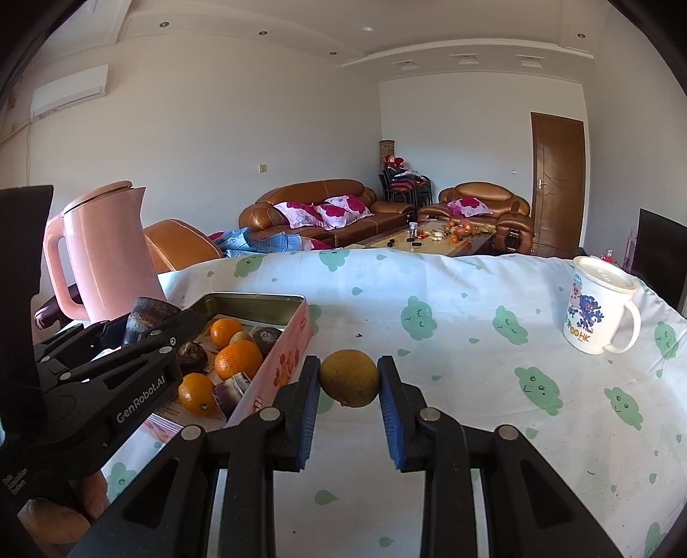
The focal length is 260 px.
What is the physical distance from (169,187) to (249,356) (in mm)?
2491

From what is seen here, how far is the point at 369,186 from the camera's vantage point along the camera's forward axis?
4.063 meters

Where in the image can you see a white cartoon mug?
(599, 313)

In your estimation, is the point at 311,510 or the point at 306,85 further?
the point at 306,85

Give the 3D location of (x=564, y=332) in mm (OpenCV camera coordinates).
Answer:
(285, 48, 255)

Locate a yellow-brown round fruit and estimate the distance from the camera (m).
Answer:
[349, 378], 0.104 m

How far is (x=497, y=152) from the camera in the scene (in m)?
3.115

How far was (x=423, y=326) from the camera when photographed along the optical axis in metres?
0.311

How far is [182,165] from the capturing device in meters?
1.903

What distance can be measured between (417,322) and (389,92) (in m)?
4.975

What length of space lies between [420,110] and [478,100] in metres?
1.036

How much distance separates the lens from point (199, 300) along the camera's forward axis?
0.311 metres

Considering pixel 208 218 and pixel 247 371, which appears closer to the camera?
pixel 247 371

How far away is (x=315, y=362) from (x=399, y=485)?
0.112 m

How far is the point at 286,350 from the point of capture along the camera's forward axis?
23.8cm

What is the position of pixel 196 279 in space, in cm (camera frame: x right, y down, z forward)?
(-25.0, -2.7, 39.1)

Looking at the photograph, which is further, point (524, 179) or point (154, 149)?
point (524, 179)

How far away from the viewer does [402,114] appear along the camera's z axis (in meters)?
3.715

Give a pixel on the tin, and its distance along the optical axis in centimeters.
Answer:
(296, 356), 26.3 centimeters

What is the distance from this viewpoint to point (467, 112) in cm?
308.9
